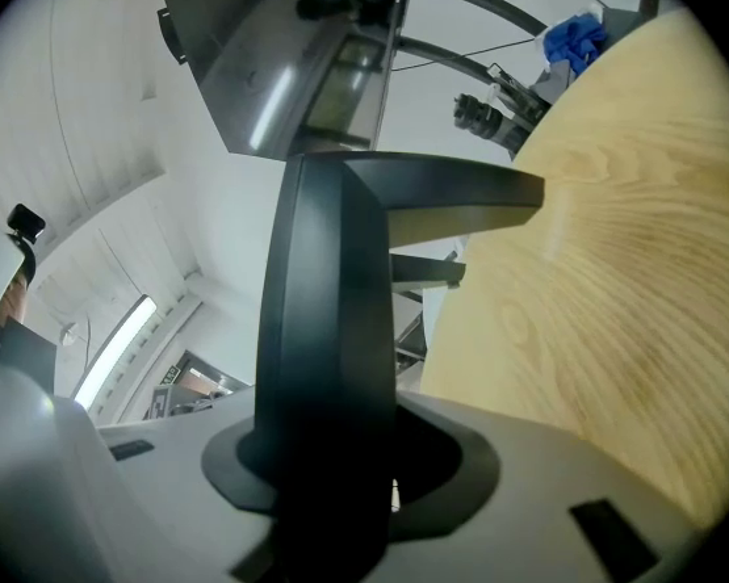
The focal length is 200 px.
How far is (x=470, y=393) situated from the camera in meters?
0.182

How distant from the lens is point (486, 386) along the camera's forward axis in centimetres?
16.6

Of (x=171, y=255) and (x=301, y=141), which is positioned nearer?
(x=301, y=141)

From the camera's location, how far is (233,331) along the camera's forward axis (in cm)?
198.9

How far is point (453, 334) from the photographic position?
0.268 meters

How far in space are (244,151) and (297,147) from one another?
0.277m

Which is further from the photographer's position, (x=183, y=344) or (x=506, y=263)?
(x=183, y=344)

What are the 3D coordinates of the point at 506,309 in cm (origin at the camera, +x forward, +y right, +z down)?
(18.4, 14.8, 1.8)

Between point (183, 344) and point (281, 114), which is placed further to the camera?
point (183, 344)

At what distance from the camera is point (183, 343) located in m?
1.743

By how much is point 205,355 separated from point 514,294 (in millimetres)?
2637

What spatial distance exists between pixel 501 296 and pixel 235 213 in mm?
1573

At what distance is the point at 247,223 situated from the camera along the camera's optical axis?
4.088 feet

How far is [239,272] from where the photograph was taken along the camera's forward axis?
1697 mm

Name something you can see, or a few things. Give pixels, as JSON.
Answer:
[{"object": "desk", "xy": [610, 324]}, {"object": "telephone", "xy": [327, 310]}]

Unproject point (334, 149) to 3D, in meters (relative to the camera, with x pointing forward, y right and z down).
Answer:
(0.566, -0.094, -0.473)

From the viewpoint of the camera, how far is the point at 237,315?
1.952 meters

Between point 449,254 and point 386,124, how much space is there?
2.024 ft
